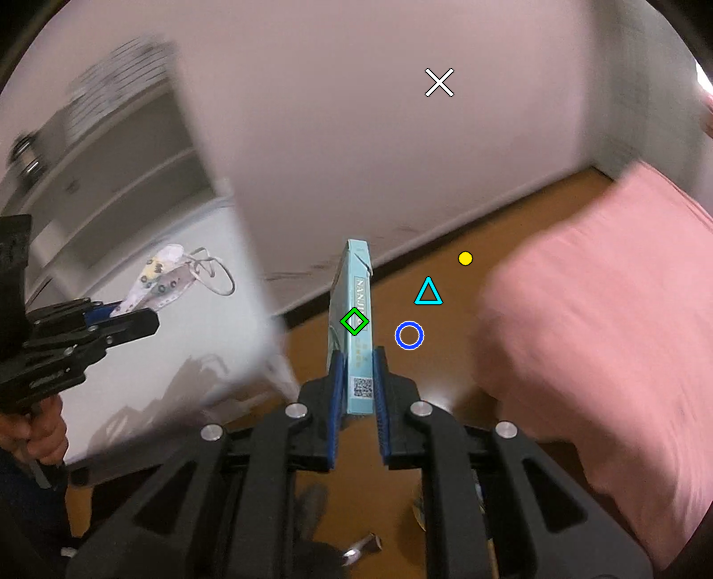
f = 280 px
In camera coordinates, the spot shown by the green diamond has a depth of 0.13 m.
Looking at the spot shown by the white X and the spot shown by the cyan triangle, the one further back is the spot shown by the cyan triangle.
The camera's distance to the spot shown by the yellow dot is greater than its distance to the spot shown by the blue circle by 0.20 m.
